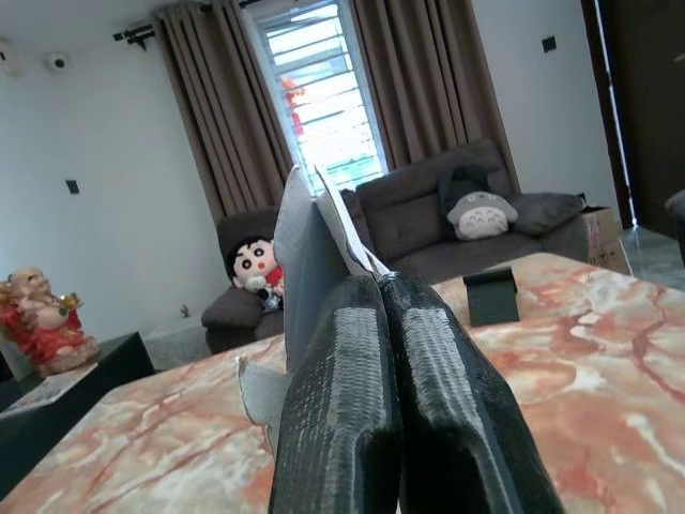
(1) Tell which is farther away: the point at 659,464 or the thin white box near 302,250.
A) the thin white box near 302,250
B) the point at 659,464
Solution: B)
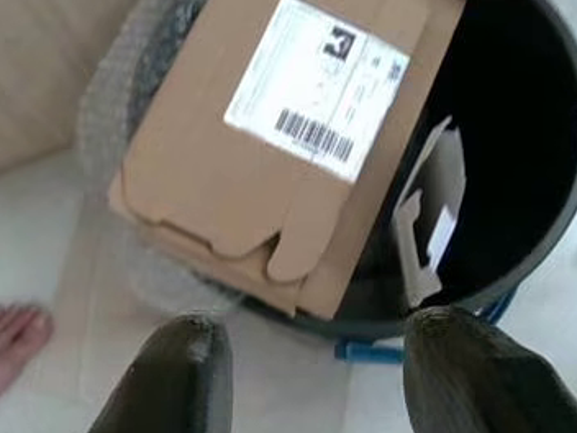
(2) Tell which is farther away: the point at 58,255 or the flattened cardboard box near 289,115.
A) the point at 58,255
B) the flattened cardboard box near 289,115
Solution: A)
